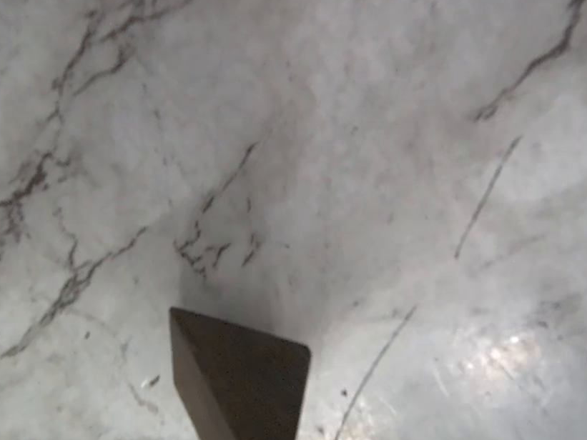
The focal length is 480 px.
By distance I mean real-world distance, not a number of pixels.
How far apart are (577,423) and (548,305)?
0.029 metres

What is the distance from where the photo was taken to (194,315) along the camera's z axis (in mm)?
101

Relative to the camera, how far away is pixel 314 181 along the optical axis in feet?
0.310

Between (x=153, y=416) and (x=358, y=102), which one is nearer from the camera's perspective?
(x=358, y=102)

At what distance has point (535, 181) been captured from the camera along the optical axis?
0.310 feet

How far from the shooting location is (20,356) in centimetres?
10.6

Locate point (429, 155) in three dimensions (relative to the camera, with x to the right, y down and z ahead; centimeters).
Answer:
(2.5, -1.1, 9.3)

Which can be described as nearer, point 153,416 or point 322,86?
point 322,86

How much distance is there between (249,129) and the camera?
3.60 inches

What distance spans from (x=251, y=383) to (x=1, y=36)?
0.078m

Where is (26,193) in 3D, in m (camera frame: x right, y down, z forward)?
(-0.056, -0.005, 0.095)

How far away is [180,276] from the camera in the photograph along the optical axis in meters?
0.100

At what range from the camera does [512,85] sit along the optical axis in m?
0.090

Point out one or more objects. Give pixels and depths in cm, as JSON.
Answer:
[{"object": "dark brown block", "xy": [247, 406], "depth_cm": 9.1}]

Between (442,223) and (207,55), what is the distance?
5.4 cm

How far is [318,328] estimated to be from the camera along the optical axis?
0.341ft

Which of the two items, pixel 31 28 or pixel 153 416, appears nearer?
pixel 31 28
